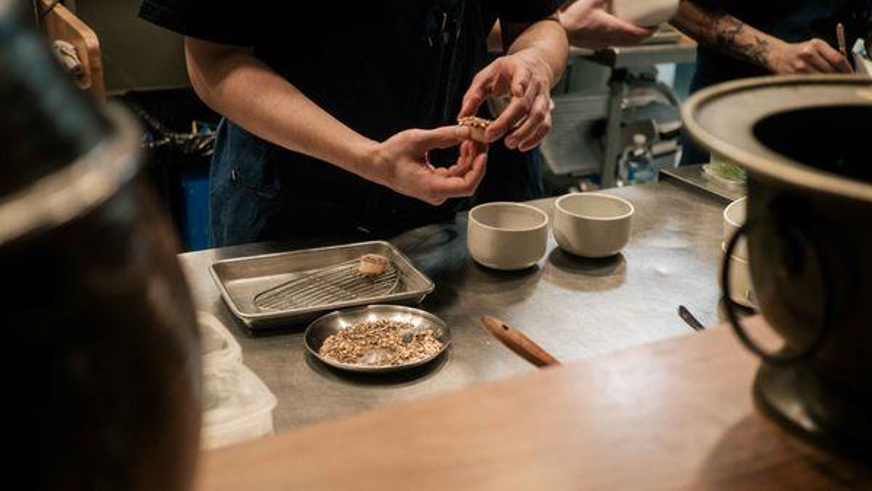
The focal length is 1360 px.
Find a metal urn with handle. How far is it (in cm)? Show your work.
Location: (802, 241)
Edges: (782, 79), (832, 448)
Apparent size = √((832 − 782)² + (448 − 79)²) = 372 px
Actual size ≈ 26.5 cm
Depth = focal length × actual size / apparent size = 1360 × 26.5 / 372 = 96.9 cm
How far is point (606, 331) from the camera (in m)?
1.613
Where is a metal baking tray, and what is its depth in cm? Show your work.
Location: (298, 265)
Edges: (220, 288), (423, 273)
Apparent size = √((423 − 220)² + (288 − 273)²) = 204 px
Actual size ≈ 26.0 cm
Depth = focal length × actual size / apparent size = 1360 × 26.0 / 204 = 173.3 cm
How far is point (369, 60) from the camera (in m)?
1.871
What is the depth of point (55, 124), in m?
0.802
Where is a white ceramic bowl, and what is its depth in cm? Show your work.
Location: (507, 236)
Edges: (467, 234), (547, 236)
Apparent size = √((547 − 467)² + (236 − 234)²) = 80 px
Actual size ≈ 10.3 cm
Depth = focal length × actual size / apparent size = 1360 × 10.3 / 80 = 175.1 cm
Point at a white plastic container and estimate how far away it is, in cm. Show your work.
Location: (234, 406)
Edges: (234, 363), (234, 442)
Apparent size = 442 − 363 = 79 px
Actual size ≈ 7.8 cm
Depth = focal length × actual size / apparent size = 1360 × 7.8 / 79 = 134.3 cm
